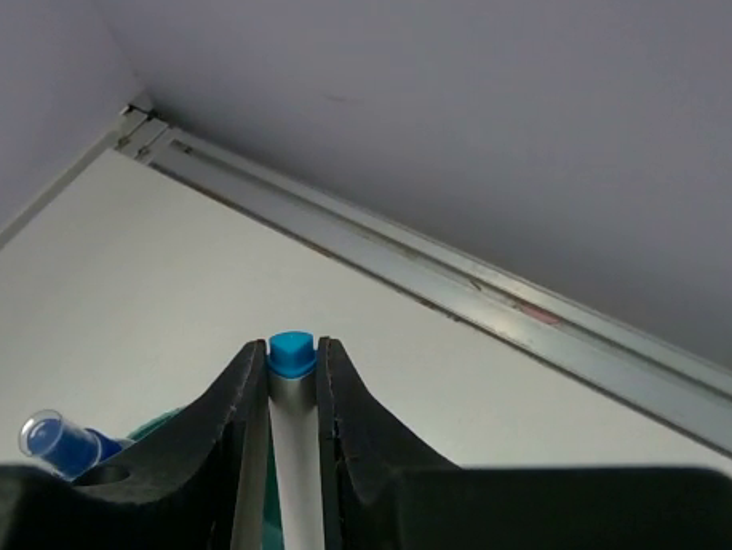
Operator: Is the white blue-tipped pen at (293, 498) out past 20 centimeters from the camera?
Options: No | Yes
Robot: No
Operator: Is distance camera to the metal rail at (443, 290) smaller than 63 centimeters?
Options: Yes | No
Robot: Yes
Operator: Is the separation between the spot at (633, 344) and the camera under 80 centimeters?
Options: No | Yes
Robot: Yes
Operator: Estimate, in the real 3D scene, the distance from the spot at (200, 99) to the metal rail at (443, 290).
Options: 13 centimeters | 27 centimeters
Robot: 27 centimeters
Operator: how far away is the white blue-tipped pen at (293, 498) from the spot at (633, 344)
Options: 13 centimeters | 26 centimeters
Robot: 26 centimeters
